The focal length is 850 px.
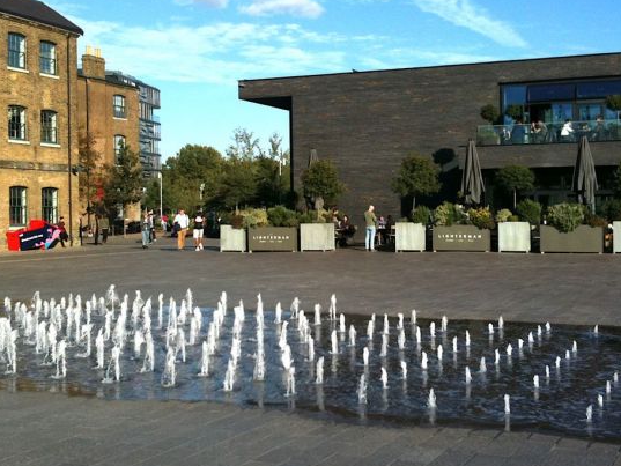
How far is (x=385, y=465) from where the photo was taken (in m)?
5.48

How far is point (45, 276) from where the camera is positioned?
22.3m

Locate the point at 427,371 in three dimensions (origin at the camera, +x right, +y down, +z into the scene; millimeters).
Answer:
(1212, 1439, 8815)

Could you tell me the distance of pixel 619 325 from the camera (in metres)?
11.9

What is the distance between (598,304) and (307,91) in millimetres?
31373

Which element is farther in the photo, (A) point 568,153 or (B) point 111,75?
(B) point 111,75

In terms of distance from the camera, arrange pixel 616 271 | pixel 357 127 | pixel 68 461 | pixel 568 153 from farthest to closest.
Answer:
pixel 357 127 > pixel 568 153 > pixel 616 271 > pixel 68 461

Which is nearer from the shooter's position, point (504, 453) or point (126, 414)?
point (504, 453)

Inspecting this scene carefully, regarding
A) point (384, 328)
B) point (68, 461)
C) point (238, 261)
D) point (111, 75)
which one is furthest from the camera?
point (111, 75)

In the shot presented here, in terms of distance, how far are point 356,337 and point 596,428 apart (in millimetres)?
5097

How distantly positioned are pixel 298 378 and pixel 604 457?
11.8ft

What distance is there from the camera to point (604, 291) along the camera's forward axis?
54.2ft

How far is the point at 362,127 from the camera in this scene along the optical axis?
43.0 meters

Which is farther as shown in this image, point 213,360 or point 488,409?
point 213,360

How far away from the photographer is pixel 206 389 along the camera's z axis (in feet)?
26.5

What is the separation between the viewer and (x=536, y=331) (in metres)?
11.4

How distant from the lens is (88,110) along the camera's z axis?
2413 inches

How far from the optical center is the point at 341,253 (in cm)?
3145

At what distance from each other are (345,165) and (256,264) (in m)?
18.2

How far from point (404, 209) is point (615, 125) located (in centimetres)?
1065

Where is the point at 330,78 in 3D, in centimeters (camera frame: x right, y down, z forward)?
(102, -800, 4367)

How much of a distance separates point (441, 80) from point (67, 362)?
34.2 meters

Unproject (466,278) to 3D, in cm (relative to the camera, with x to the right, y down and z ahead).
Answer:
(369, 107, 2007)
